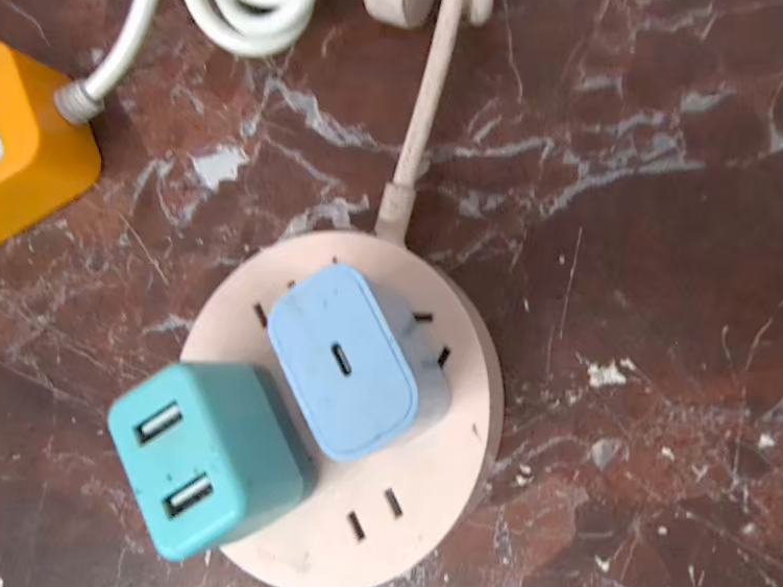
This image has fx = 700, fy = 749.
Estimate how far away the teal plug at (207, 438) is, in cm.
16.3
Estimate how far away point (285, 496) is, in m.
0.187
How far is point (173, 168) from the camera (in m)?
0.268
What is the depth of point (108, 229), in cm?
26.8
